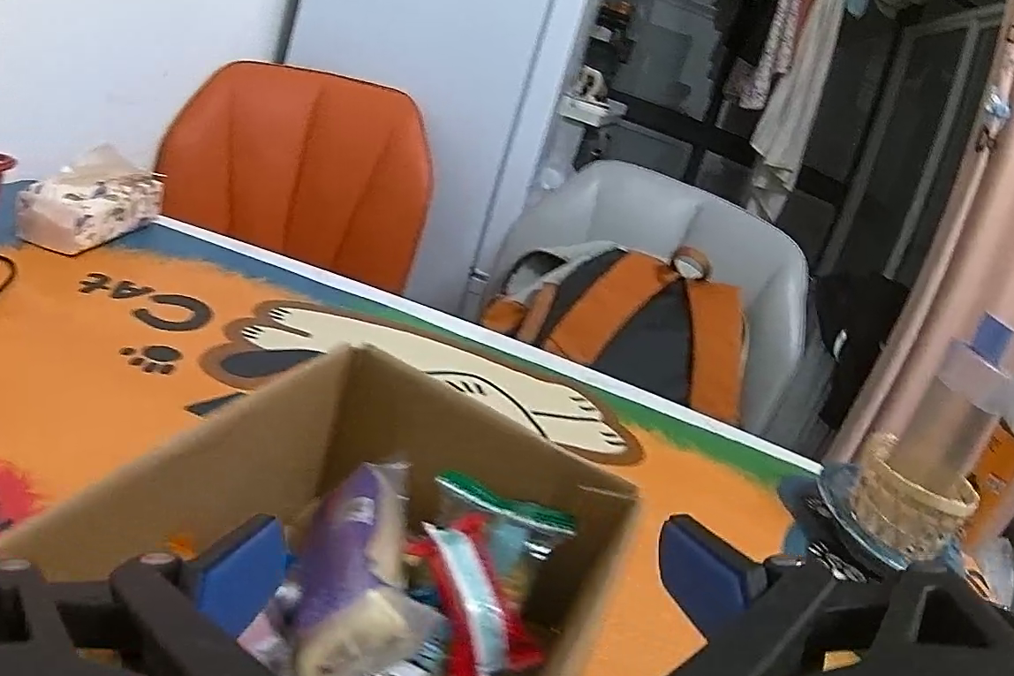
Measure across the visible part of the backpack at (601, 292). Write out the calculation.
Actual size ≈ 34.0 cm
Edge pixels: (521, 260), (744, 349)
Apparent size = √((744 - 521)² + (349 - 260)²) = 240 px
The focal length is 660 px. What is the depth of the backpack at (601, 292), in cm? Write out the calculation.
Distance from the camera = focal length · actual size / apparent size = 660 · 34.0 / 240 = 93.5 cm
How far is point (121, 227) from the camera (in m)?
0.590
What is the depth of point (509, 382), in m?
0.563
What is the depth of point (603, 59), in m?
2.926
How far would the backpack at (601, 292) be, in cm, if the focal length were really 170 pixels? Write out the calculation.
Distance from the camera = focal length · actual size / apparent size = 170 · 34.0 / 240 = 24.1 cm
